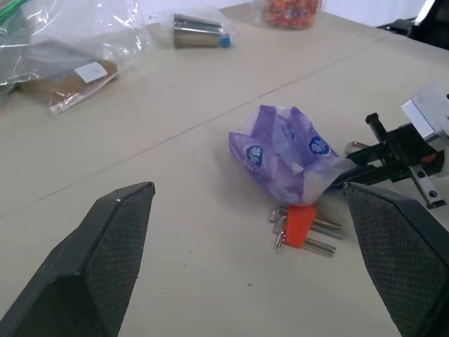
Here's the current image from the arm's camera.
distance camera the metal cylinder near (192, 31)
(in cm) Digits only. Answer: 52.4
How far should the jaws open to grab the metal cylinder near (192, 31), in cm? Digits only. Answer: 5.3
